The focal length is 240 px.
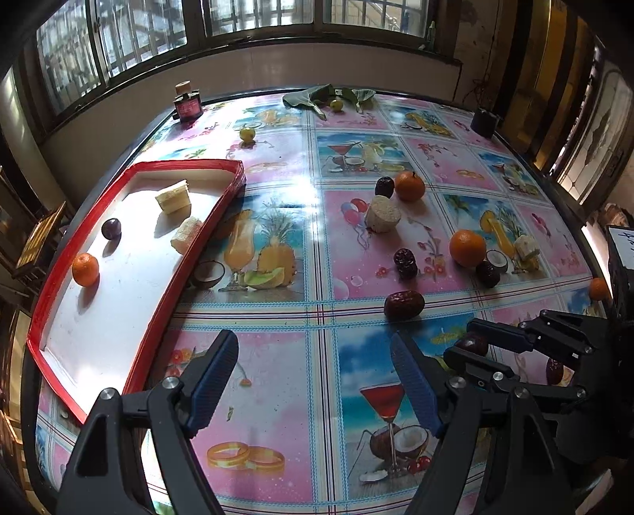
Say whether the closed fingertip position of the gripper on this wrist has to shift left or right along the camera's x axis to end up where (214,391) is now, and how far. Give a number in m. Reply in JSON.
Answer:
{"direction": "left", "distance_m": 0.039}

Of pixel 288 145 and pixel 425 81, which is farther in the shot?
pixel 425 81

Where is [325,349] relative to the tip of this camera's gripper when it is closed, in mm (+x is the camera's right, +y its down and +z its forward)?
(8, 21, 31)

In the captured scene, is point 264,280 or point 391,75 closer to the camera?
point 264,280

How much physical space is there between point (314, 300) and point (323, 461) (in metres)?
0.12

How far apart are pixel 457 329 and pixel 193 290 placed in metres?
0.22

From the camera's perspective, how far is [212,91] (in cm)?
87.9

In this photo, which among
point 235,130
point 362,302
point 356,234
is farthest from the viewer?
point 235,130

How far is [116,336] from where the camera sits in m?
0.16

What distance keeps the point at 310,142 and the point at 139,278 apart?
272mm

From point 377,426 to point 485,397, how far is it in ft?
0.30

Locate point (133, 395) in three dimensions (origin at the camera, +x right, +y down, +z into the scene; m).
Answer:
(-0.067, 0.048, 0.063)

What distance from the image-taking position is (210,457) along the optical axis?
0.12m

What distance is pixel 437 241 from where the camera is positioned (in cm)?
21.3

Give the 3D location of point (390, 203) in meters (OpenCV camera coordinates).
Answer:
(0.070, -0.059, 0.210)

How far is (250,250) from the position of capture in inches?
8.19

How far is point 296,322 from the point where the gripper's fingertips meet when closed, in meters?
0.04

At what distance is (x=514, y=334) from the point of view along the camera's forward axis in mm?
123

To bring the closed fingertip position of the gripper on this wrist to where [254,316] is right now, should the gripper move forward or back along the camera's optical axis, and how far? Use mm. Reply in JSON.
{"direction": "forward", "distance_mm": 44}

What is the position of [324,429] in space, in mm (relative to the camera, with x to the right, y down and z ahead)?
(7, 103, 131)

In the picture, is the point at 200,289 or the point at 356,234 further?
the point at 356,234

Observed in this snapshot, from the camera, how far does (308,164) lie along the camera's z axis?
0.906 ft

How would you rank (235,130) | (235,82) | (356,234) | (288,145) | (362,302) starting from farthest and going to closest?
(235,82) > (235,130) > (288,145) > (356,234) > (362,302)

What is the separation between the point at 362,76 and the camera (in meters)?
0.90

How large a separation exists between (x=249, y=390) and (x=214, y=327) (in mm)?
54

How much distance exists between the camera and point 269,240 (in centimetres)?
21.3

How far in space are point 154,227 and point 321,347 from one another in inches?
8.38
